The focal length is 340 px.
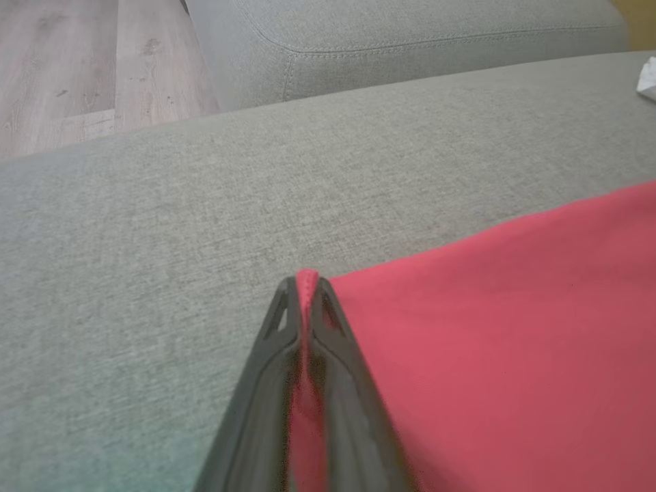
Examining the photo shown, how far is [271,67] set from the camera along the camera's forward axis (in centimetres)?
36.2

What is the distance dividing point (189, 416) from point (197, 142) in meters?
0.135

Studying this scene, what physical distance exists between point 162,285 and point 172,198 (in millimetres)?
46

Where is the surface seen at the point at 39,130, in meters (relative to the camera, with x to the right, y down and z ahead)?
(-0.715, -0.289, 0.774)

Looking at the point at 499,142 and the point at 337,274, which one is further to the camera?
the point at 499,142

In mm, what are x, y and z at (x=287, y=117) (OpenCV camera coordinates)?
(-23, -73, 190)

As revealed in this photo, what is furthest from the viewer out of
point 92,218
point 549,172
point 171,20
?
point 171,20

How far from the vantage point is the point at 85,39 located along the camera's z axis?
3.647ft

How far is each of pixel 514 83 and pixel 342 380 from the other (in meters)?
0.239

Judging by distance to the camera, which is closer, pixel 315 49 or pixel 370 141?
pixel 370 141

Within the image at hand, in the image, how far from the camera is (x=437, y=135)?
179mm

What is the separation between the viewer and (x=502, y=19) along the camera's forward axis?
0.410 m

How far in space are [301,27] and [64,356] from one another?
0.384 meters

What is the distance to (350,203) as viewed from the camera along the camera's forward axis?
5.56 inches

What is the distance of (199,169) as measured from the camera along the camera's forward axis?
0.155 m

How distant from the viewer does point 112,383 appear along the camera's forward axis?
0.090m

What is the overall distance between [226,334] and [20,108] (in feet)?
3.778

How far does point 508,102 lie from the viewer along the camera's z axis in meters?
0.209

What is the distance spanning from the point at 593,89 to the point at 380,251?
0.208m

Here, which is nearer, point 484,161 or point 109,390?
point 109,390

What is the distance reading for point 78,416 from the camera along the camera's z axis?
0.084 m

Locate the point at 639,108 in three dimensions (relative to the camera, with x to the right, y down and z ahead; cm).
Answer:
(18.8, -8.3, 20.9)

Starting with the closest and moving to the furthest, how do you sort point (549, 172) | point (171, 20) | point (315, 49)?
1. point (549, 172)
2. point (315, 49)
3. point (171, 20)
